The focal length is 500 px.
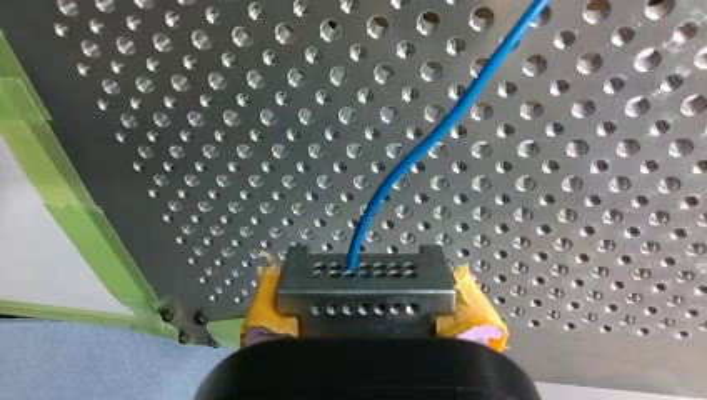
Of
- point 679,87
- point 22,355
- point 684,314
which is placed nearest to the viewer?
point 679,87

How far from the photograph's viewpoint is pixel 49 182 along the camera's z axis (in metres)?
0.32

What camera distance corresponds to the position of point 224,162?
0.899 ft

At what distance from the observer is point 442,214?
0.881 feet

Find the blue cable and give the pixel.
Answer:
(399,170)

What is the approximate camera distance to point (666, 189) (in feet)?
0.75

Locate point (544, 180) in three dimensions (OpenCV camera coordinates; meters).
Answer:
(0.089, -0.016, 0.237)

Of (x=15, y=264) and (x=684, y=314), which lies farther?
(x=15, y=264)

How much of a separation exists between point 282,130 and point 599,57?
0.469ft

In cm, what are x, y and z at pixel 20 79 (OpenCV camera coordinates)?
(-17.5, -7.1, 26.3)

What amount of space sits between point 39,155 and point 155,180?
0.07 m

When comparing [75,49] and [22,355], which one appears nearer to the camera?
[75,49]

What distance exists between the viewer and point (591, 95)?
20.4 cm

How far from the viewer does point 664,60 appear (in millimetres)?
188

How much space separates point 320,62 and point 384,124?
40mm

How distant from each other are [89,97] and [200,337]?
0.22 metres

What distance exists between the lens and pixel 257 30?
21.6 centimetres

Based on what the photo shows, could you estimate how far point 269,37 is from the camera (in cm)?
21.7
